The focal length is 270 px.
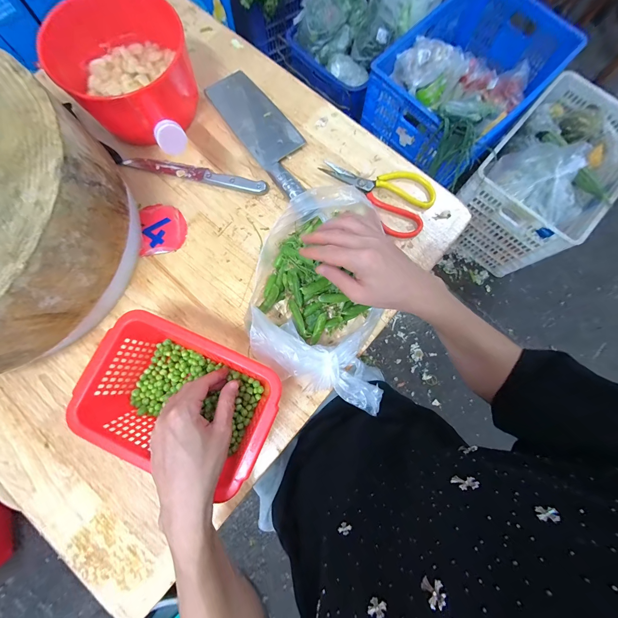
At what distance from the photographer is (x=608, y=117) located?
3.203 feet

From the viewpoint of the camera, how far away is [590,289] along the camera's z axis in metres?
1.17

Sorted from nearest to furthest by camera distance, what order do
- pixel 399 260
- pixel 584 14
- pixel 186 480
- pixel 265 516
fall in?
pixel 186 480
pixel 399 260
pixel 265 516
pixel 584 14

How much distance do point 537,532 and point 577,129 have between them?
1.40 m

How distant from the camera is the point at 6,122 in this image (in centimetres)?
30.6

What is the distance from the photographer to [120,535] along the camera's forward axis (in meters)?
0.36

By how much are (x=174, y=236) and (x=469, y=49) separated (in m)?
1.58

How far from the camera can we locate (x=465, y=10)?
3.671 feet

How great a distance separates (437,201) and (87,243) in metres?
0.51

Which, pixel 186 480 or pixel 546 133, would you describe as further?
pixel 546 133

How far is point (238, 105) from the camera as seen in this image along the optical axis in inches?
19.23

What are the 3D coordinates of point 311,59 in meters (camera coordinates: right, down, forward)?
(0.011, -1.024, 1.116)

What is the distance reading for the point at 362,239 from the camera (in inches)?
12.57

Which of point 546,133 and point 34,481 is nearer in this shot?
point 34,481

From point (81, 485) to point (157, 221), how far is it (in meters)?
0.40

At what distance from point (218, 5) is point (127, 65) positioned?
31.75 inches

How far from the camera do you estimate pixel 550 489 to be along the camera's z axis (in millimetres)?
218

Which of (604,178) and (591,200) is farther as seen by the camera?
(604,178)

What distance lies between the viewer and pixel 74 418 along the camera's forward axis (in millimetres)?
319

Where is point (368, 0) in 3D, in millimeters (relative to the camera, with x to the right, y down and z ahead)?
(244, -1270, 1117)

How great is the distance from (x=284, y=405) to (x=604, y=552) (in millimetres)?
316

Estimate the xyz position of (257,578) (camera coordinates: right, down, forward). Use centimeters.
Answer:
(-18.7, 97.5, 98.4)

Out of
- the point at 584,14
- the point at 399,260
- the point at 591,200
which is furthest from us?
the point at 584,14
